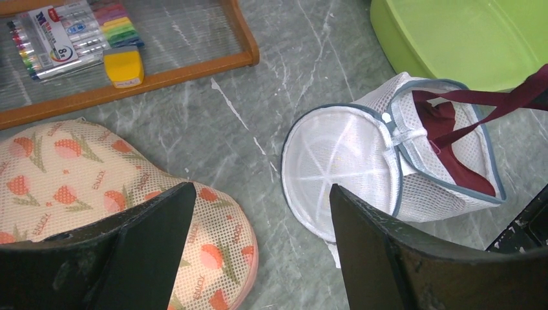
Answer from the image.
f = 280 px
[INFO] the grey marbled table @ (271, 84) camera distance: 43.2 cm
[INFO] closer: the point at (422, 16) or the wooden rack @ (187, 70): the wooden rack @ (187, 70)
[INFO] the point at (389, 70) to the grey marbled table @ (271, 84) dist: 21.5 cm
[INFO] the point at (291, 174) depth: 35.6 cm
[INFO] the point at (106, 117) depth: 36.8 cm
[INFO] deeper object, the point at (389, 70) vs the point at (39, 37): the point at (389, 70)
